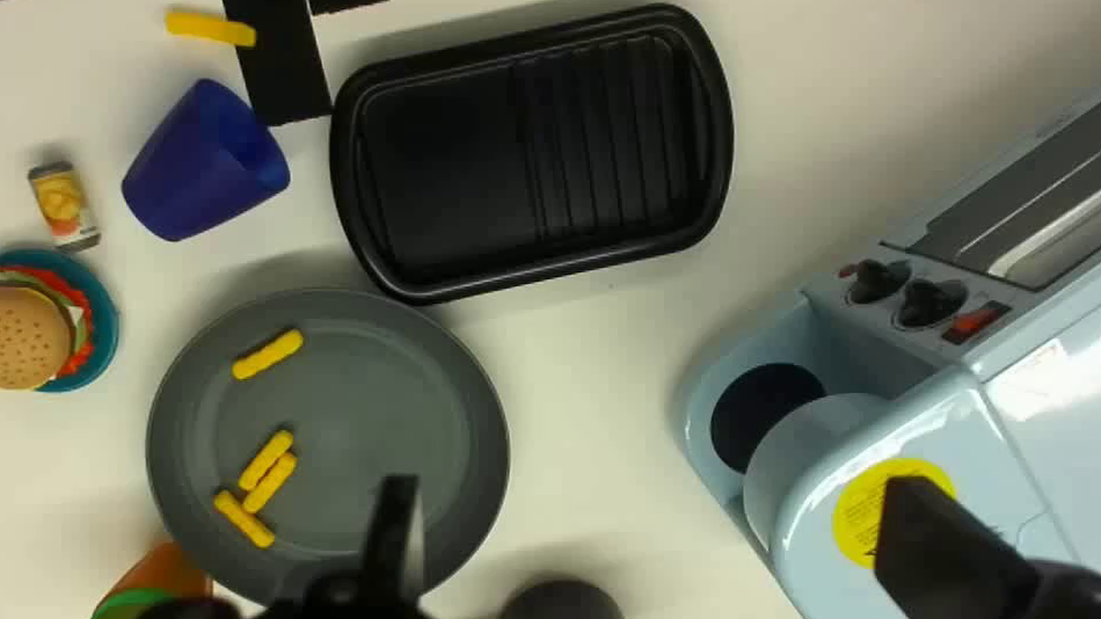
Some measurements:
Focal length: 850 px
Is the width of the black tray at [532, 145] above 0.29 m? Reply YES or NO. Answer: NO
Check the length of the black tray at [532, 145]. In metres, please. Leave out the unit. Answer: 0.259
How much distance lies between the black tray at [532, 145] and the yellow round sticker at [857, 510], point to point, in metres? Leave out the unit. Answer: 0.300
